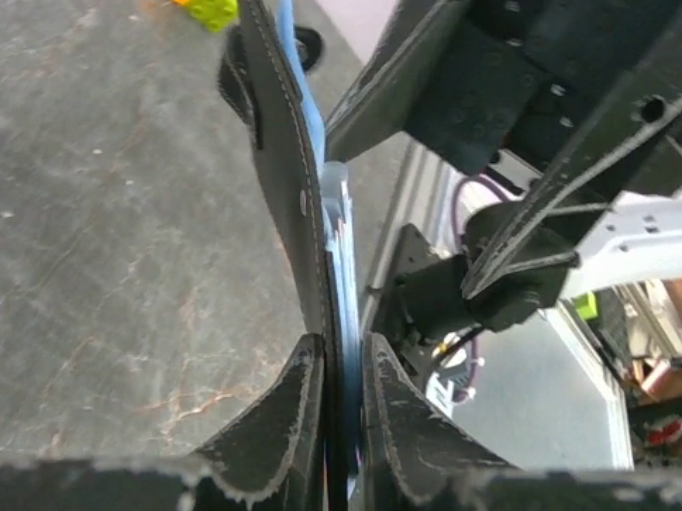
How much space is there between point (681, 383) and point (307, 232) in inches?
150.56

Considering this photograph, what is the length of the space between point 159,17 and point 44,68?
12.3 cm

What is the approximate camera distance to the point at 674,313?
4.518ft

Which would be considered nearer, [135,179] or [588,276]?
[135,179]

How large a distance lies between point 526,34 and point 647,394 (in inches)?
146.61

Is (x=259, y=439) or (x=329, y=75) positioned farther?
(x=329, y=75)

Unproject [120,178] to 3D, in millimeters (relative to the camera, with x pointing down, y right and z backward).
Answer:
(-44, -126, -353)

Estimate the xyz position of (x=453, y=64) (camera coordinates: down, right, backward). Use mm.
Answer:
(-74, 43, -235)

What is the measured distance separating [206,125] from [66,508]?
0.420 m

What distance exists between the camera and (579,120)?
8.98 inches

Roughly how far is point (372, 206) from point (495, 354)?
22.1 centimetres

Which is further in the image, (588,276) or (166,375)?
(588,276)

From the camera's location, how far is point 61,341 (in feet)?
0.940

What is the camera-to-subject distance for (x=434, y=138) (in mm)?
249

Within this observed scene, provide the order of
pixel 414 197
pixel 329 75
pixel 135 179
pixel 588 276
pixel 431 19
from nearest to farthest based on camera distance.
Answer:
pixel 431 19
pixel 135 179
pixel 588 276
pixel 329 75
pixel 414 197

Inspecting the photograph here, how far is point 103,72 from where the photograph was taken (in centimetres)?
37.5

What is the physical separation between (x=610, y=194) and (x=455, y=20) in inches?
3.30

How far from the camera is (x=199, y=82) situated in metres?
0.444

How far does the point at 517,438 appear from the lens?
618mm

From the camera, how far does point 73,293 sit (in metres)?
0.302

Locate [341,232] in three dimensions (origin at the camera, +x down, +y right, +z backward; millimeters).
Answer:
(-5, 0, -139)

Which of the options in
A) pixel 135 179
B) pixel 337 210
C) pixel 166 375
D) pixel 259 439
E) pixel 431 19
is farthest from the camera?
pixel 135 179

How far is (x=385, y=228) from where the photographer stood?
0.581m
